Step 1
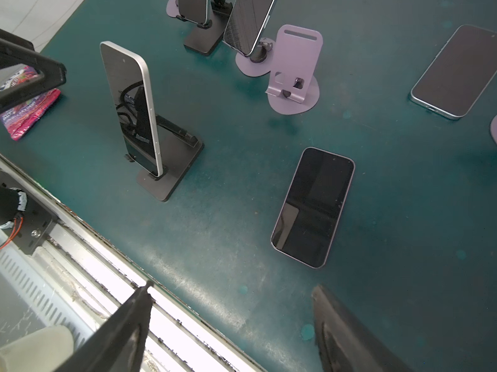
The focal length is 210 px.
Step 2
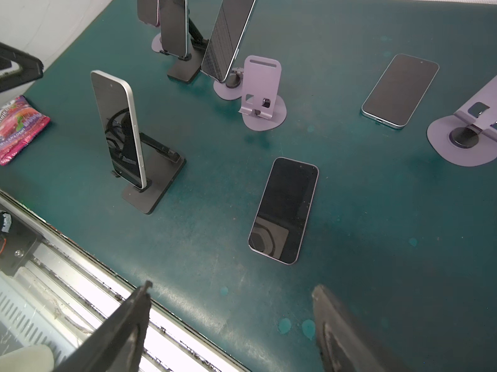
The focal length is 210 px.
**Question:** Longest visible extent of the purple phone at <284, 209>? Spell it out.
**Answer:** fifteen centimetres

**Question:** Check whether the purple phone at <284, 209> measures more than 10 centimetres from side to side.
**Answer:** no

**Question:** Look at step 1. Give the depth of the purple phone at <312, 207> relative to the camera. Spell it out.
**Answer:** twenty-nine centimetres

